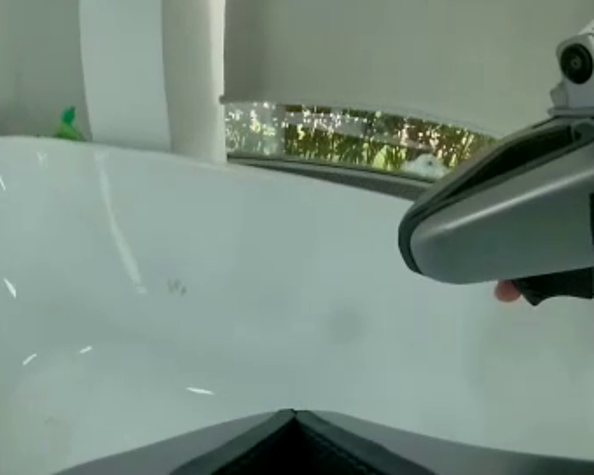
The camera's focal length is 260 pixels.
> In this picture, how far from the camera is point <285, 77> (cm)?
46.9
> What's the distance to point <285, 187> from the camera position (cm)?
33.8
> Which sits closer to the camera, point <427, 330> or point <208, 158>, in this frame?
point <427, 330>
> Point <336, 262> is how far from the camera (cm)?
34.6
